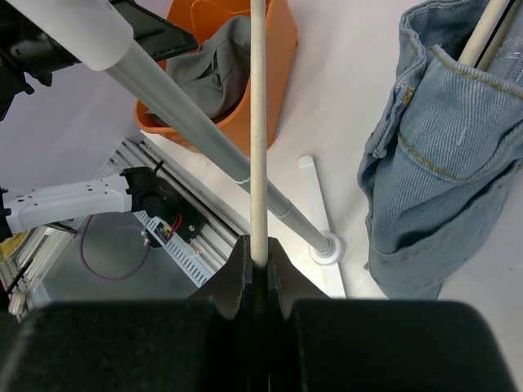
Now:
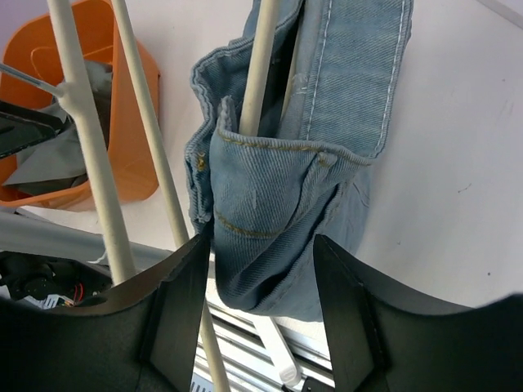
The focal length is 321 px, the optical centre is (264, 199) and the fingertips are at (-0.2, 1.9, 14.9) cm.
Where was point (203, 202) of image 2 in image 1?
[387, 137]
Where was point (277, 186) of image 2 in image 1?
[487, 130]
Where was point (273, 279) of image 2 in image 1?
[414, 235]
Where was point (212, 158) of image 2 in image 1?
[420, 93]
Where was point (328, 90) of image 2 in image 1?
out of view
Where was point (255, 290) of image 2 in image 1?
[399, 236]
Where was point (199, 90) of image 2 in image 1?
[411, 33]
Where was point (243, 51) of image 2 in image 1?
[457, 7]
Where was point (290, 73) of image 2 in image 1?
[495, 39]
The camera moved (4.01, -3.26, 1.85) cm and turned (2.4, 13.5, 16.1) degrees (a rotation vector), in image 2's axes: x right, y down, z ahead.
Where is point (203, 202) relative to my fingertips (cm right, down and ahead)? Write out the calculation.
Match in image 1: (387, 137)
Lens distortion: small
Corrected for the turn = (387, 137) rotated by (-2.4, -13.5, -16.1) degrees = (288, 134)
Parallax in x = 288 − 203 = 85 px
Pixels from centre = 288 − 264 = 24 px
Depth = (focal length × move right − pixels from centre × move ahead) ÷ parallax = (321 × 4.01 − 24 × 1.85) ÷ 85 = (1287.21 − 44.4) ÷ 85 = 1242.81 ÷ 85 = 14.6 cm
Right of the camera = (x − centre x) × depth ÷ focal length = (203 − 264) × 14.6 ÷ 321 = -2.8 cm
Down from the camera = (y − centre y) × depth ÷ focal length = (202 − 199) × 14.6 ÷ 321 = 0.1 cm
From the fingertips = (right, down, depth) − fingertips = (-2.8, 0.1, 14.6) − (-0.2, 1.9, 14.9) = (-2.6, -1.8, -0.3) cm
Between the fingers? maybe
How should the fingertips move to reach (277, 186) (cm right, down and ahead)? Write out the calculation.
Match in image 1: (487, 130)
Lens distortion: small
Corrected for the turn = (487, 130) rotated by (-2.4, -13.5, -16.1) degrees = (367, 109)
Parallax in x = 367 − 277 = 90 px
Pixels from centre = 367 − 264 = 103 px
Depth = (focal length × move right − pixels from centre × move ahead) ÷ parallax = (321 × 4.01 − 103 × 1.85) ÷ 90 = (1287.21 − 190.55) ÷ 90 = 1096.66 ÷ 90 = 12.2 cm
Right of the camera = (x − centre x) × depth ÷ focal length = (277 − 264) × 12.2 ÷ 321 = 0.5 cm
Down from the camera = (y − centre y) × depth ÷ focal length = (186 − 199) × 12.2 ÷ 321 = -0.5 cm
From the fingertips = (right, down, depth) − fingertips = (0.5, -0.5, 12.2) − (-0.2, 1.9, 14.9) = (0.7, -2.4, -2.7) cm
Between the fingers? no
